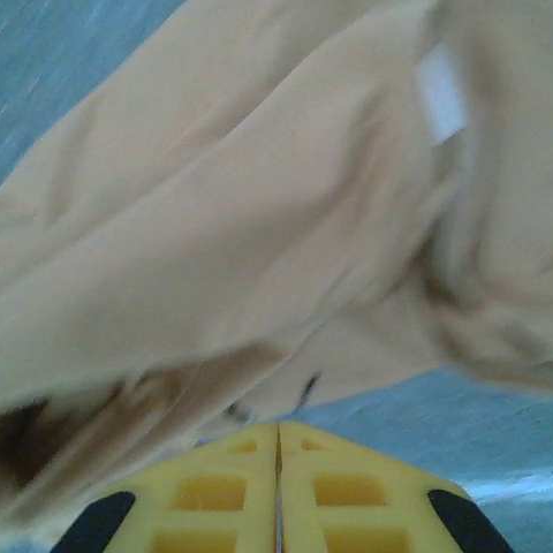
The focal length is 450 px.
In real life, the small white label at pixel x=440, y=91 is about 31 millimetres long.
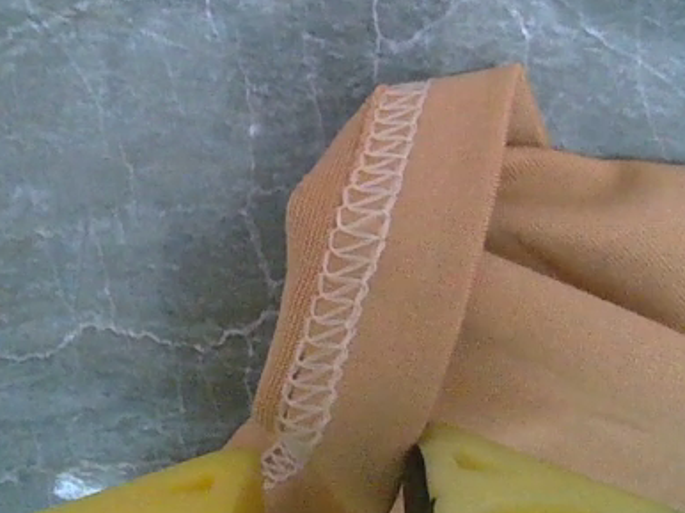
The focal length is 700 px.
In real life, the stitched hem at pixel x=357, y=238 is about 54 millimetres long.
